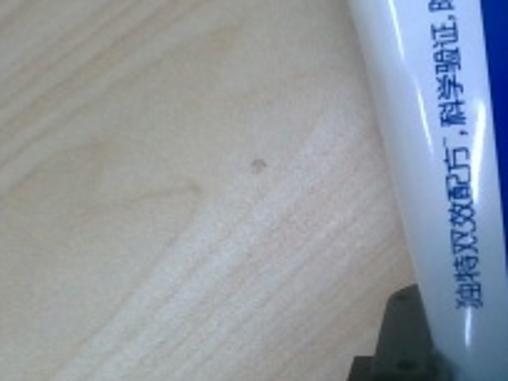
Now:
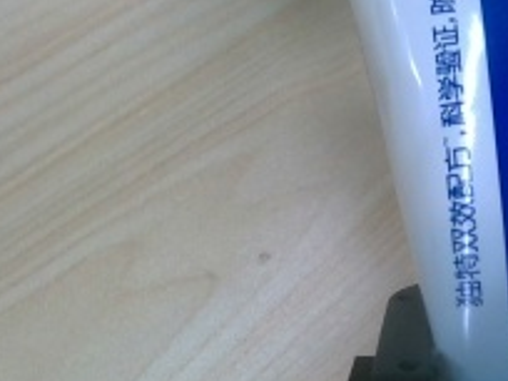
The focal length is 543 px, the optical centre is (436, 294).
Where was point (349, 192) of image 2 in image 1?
[364, 79]
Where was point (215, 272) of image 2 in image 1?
[199, 184]
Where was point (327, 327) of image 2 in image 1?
[337, 254]
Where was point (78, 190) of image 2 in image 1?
[22, 74]
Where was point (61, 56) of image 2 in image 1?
out of view
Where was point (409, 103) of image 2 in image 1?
moved
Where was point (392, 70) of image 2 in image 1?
moved
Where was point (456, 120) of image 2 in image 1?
moved
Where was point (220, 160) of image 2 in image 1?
[197, 34]
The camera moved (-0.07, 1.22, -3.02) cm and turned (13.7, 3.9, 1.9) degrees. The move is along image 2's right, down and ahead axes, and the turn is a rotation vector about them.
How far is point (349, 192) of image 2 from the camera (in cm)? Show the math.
Match in image 1: (364, 79)
Lens distortion: small
Corrected for the turn = (364, 79) rotated by (-13.7, -3.9, -1.9) degrees = (327, 220)
Disparity in y = 220 − 192 = 28 px
Pixels from centre = 220 − 294 = -74 px
Depth = (focal length × move down − pixels from centre × move ahead) / disparity = (543 × 1.22 − (-74) × (-3.02)) / 28 = (662.46 − 223.48) / 28 = 438.98 / 28 = 15.7 cm
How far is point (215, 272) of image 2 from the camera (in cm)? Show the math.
Match in image 1: (199, 184)
Lens distortion: small
Corrected for the turn = (199, 184) rotated by (-13.7, -3.9, -1.9) degrees = (157, 323)
Disparity in x = 157 − 215 = -58 px
Pixels from centre = 157 − 436 = -279 px
Depth = (focal length × move right − pixels from centre × move ahead) / disparity = (543 × (-0.07) − (-279) × (-3.02)) / (-58) = (-38.01 − 842.58) / (-58) = -880.59 / (-58) = 15.2 cm
